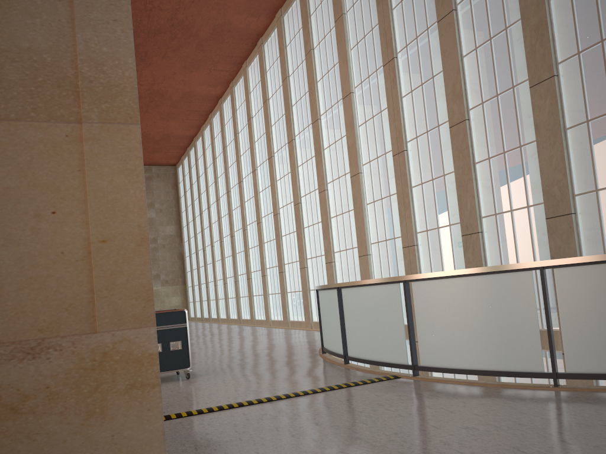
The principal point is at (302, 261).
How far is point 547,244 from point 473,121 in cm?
459

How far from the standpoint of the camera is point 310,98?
1026 inches

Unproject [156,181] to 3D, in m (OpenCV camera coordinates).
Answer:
(-16.42, -8.93, 58.72)

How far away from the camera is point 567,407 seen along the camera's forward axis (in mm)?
6203

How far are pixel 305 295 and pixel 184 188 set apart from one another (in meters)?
31.9

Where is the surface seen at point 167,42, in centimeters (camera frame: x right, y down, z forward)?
(-813, -1315, 3150)

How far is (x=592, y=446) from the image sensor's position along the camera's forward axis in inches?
188

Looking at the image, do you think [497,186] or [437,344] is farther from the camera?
[497,186]

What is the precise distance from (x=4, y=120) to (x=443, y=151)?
14.7 meters

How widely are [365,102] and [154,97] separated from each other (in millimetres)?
23284

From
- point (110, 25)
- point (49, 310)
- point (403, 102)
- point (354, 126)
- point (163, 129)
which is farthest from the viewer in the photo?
point (163, 129)

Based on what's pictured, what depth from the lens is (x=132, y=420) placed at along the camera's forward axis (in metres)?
5.08

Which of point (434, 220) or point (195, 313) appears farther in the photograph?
point (195, 313)

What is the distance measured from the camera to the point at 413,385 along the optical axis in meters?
8.35

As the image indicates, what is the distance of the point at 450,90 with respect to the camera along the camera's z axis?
16.6 metres

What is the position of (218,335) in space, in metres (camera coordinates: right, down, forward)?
(-3.99, 3.49, 24.61)

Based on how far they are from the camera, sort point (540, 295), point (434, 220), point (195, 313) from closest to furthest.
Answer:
1. point (540, 295)
2. point (434, 220)
3. point (195, 313)

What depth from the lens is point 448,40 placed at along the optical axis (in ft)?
54.3

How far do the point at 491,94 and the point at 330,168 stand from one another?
1054 cm

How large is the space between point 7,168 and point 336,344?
8.23 meters

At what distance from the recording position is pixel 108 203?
5.17m

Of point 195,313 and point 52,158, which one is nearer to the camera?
point 52,158

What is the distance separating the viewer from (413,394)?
769 centimetres
